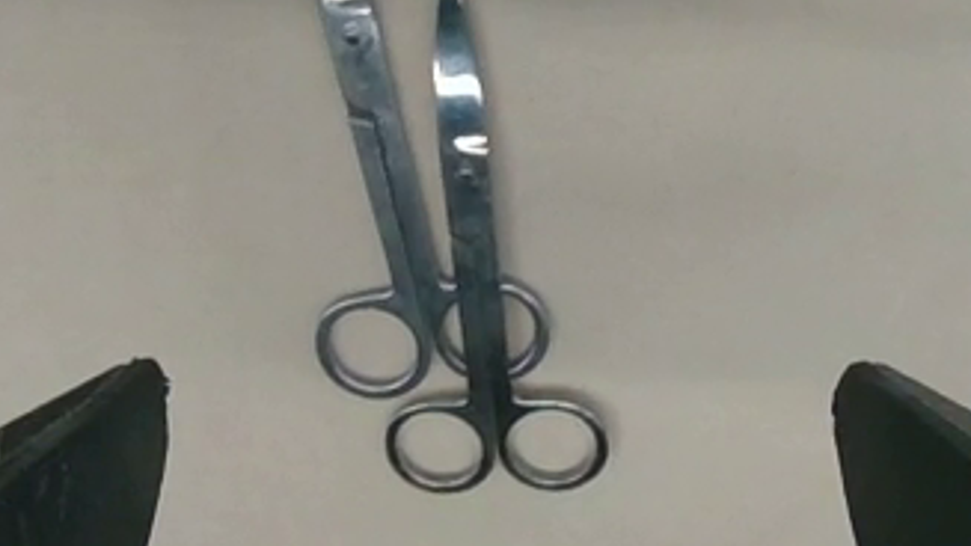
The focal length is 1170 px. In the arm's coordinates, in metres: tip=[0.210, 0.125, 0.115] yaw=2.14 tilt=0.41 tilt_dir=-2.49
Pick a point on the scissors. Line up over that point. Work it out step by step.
Scissors: at (491, 410)
Going straight down, the gripper lands at: (521, 113)
Offset right in the image: about -0.007 m
Offset up in the image: about -0.075 m
Image right, in the arm's axes = (cos(yaw), sin(yaw)) = (cos(2.14), sin(2.14)) = (-0.539, 0.842)
Image up, in the arm's axes = (-sin(yaw), cos(yaw)) = (-0.842, -0.539)
Move = offset right * image right + offset up * image up = -0.007 * (-0.539, 0.842) + (-0.075) * (-0.842, -0.539) = (0.067, 0.035) m
New position = tip + move = (0.210, 0.125) + (0.067, 0.035) = (0.277, 0.160) m
Length of the move = sqrt(0.067^2 + 0.035^2) = 0.076 m
Lined up to begin with (within 0.02 m)? 0.076 >= 0.02, so no
